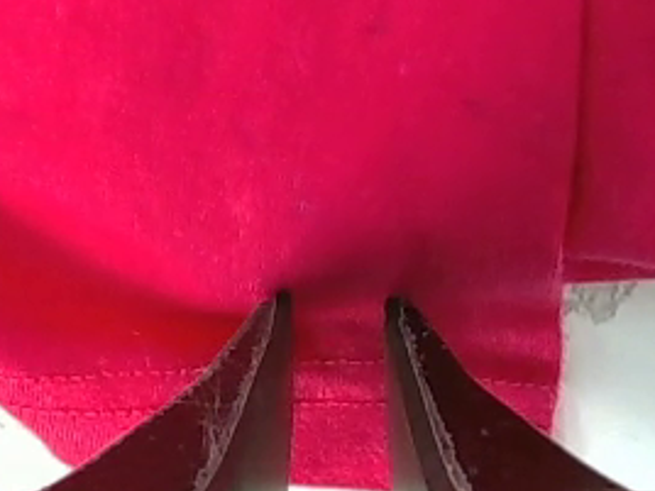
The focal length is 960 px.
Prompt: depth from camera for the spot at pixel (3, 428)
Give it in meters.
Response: 0.20

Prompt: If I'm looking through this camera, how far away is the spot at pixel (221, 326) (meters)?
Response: 0.16

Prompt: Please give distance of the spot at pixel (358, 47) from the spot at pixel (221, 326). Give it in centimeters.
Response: 5

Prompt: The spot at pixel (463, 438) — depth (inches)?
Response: 4

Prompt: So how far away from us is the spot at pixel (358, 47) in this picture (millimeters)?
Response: 129

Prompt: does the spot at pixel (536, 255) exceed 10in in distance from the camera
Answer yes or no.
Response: No.

